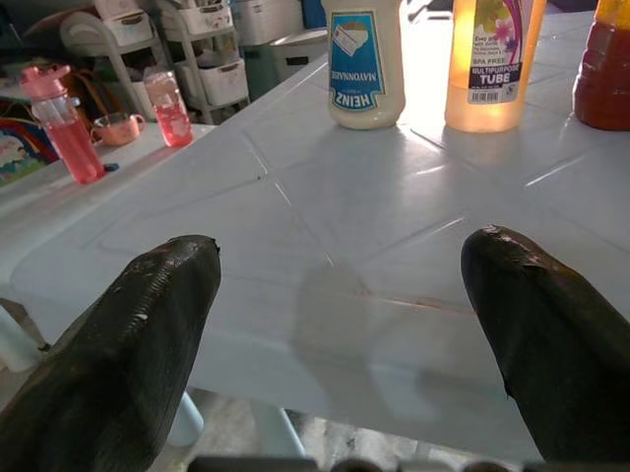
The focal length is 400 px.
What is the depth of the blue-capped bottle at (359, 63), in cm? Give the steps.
True span ≈ 5.5 cm
Opposite edges: (329, 65), (402, 62)
Apparent span = √((402 - 329)² + (65 - 62)²) = 73 px
Depth = focal length × true span / apparent span = 400 × 5.5 / 73 = 30.1 cm
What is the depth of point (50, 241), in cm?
22.6
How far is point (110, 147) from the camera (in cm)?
120.4
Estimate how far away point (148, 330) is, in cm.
6.5
